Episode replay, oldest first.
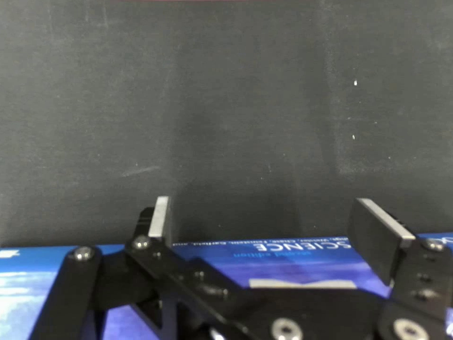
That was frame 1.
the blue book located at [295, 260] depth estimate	0.159 metres.
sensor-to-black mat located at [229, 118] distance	0.186 metres.
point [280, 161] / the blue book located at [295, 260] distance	0.056 metres.
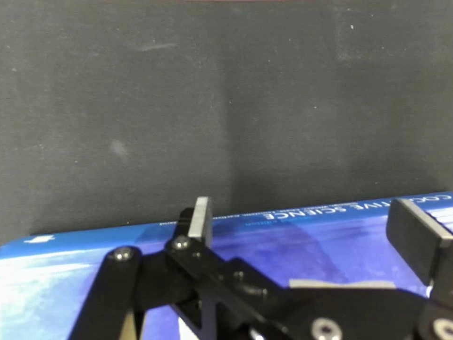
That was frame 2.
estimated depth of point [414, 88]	0.215 metres.
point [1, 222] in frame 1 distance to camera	0.165 metres.
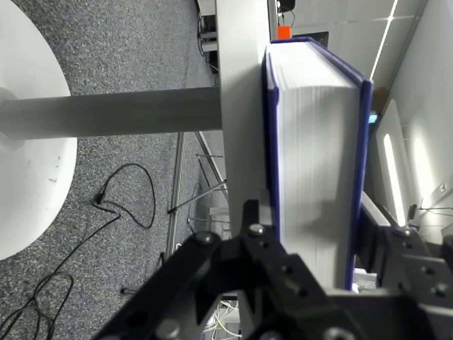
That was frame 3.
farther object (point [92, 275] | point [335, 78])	Point [92, 275].
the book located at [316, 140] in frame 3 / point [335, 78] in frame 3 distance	0.025 metres.
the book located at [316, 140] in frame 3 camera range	0.130 metres.
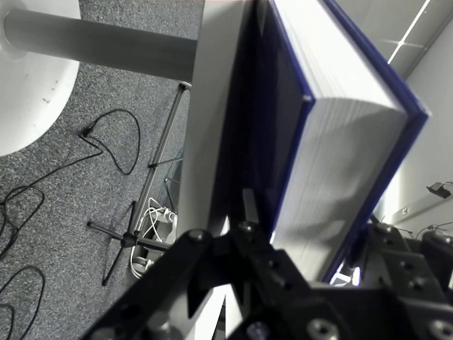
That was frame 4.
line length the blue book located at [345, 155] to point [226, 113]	0.098 metres.
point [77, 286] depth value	1.380 metres.
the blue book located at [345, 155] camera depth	0.119 metres.
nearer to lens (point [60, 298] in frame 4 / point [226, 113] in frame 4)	Point [226, 113] in frame 4.
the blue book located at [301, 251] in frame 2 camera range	0.173 metres.
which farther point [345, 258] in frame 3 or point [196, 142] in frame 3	Point [196, 142] in frame 3.
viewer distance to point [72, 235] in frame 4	1.283 metres.
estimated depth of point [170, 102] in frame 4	2.028 metres.
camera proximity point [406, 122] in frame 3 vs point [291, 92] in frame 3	Point [291, 92] in frame 3.
